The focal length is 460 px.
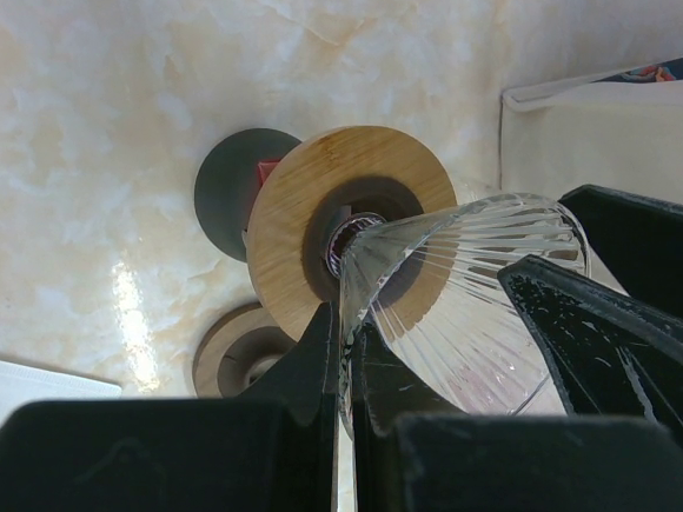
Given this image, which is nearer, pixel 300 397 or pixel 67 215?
pixel 300 397

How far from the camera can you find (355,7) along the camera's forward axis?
12.42 inches

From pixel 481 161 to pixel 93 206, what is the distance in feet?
0.992

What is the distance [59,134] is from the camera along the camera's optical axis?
25.6cm

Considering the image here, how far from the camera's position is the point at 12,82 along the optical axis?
24.1 centimetres

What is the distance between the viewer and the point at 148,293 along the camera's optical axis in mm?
300

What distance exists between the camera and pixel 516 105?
379 millimetres

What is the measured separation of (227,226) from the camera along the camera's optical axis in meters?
0.307

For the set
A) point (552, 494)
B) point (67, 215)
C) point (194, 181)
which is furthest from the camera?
point (194, 181)

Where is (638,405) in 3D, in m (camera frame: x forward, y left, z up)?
(0.123, -0.081, -0.041)

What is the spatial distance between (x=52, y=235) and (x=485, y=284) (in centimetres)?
24.3

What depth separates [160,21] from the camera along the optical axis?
0.265 m

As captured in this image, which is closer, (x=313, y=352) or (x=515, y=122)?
(x=313, y=352)

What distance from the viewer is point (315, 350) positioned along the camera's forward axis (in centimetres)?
10.4

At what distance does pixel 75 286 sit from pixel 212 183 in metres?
0.104

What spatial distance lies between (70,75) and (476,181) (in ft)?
1.014

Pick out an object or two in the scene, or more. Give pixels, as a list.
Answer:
- clear ribbed glass dripper (466, 296)
- wooden ring (313, 231)

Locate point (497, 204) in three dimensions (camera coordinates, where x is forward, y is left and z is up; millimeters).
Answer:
(137, -47, 15)
